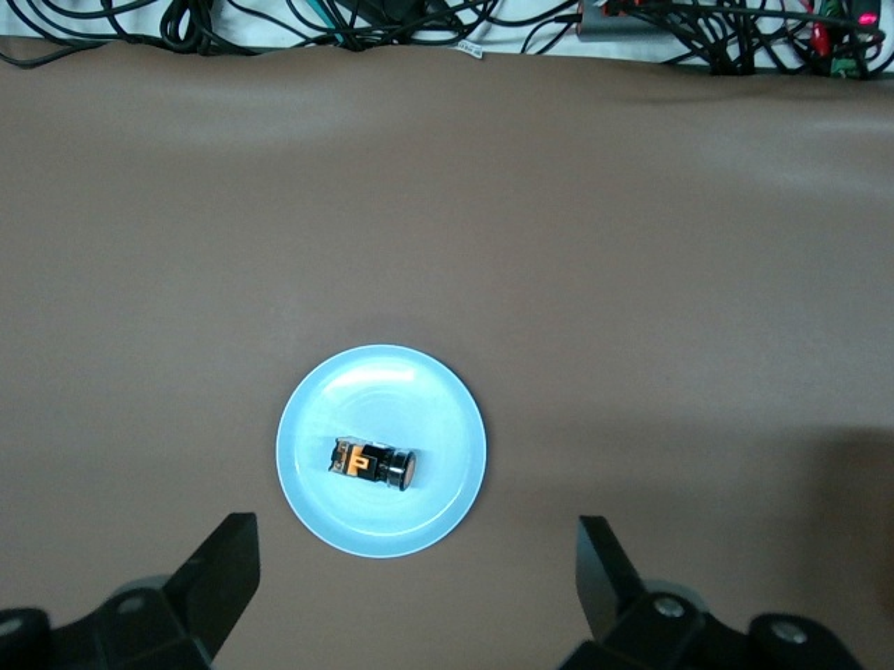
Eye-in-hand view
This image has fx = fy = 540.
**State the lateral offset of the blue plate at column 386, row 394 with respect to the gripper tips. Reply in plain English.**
50mm left, roughly.

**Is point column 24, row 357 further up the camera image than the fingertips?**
Yes.

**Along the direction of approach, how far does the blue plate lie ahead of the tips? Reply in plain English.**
It's 328mm.

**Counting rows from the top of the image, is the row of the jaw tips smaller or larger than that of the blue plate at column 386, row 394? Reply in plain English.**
The row number is larger for the jaw tips.

